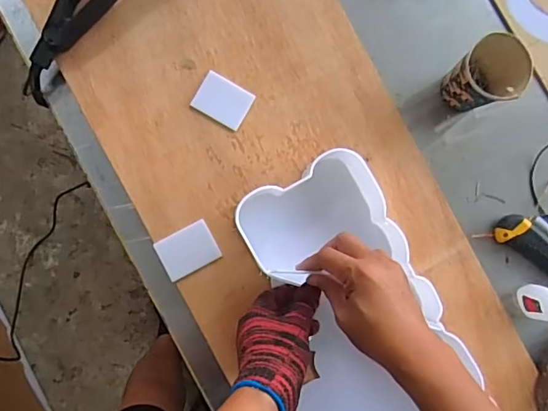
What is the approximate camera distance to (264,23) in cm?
59.5

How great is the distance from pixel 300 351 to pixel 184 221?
207 mm

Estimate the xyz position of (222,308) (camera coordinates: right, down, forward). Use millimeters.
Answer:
(-60, 120, 568)

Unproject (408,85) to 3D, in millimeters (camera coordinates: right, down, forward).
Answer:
(174, -155, 631)

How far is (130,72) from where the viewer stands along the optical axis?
57.4cm

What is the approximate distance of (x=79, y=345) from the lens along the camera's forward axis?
49.80 inches

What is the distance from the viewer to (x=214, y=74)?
57.9 cm

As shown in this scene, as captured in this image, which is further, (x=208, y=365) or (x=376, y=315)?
(x=208, y=365)

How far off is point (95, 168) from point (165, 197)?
0.305ft

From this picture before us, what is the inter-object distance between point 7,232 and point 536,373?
4.043ft

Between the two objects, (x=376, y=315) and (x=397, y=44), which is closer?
(x=376, y=315)

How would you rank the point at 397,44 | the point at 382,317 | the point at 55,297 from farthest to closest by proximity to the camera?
1. the point at 55,297
2. the point at 397,44
3. the point at 382,317

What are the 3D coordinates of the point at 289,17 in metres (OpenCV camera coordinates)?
(0.019, -0.231, 0.598)

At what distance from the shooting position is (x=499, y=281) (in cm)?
63.3

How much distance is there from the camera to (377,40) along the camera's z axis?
0.635 metres

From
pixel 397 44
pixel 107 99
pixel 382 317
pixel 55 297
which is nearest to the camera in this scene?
pixel 382 317

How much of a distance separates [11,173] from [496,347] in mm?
1216

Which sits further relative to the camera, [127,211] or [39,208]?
[39,208]

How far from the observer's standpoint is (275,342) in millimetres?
461

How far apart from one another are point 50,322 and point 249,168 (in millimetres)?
940

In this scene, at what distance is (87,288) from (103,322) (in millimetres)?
99

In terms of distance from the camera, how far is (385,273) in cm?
45.1

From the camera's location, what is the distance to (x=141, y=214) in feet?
1.840
